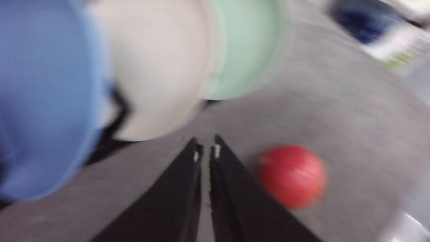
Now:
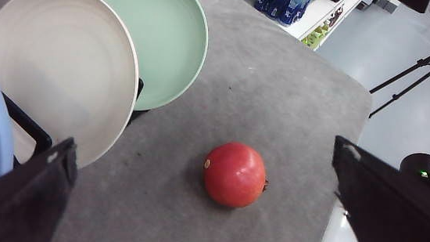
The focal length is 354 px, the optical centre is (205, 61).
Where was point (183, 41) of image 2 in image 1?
[260, 40]
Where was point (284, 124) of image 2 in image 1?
[349, 141]
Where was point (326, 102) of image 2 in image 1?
[399, 128]
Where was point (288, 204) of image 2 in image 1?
[340, 217]
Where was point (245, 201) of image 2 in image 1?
[297, 203]
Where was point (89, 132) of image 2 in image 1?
[165, 106]
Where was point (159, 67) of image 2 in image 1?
[234, 62]
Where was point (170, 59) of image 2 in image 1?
[244, 55]
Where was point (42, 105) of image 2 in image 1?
[130, 76]
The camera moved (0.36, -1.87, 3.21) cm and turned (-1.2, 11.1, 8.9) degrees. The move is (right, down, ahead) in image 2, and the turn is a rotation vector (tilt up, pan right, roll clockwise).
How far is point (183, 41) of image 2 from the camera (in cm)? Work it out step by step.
In image 1: (260, 40)
Lens distortion: small
Without the rotation = (260, 40) rotated by (1.2, -11.1, -8.9) degrees = (187, 30)
Disparity in y = 30 - 41 = -11 px
Pixels from centre = 30 - 61 = -31 px
Depth = (focal length * move down - pixels from centre * move ahead) / disparity = (354 * (-1.87) - (-31) * 3.21) / (-11) = (-661.98 - (-99.51)) / (-11) = -562.47 / (-11) = 51.1 cm
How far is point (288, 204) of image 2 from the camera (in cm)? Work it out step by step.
In image 1: (340, 217)
Lens distortion: small
Without the rotation = (340, 217) rotated by (1.2, -11.1, -8.9) degrees = (285, 184)
Disparity in y = 184 - 204 = -20 px
Pixels from centre = 184 - 61 = 123 px
Depth = (focal length * move down - pixels from centre * move ahead) / disparity = (354 * (-1.87) - 123 * 3.21) / (-20) = (-661.98 - 394.83) / (-20) = -1056.81 / (-20) = 52.8 cm
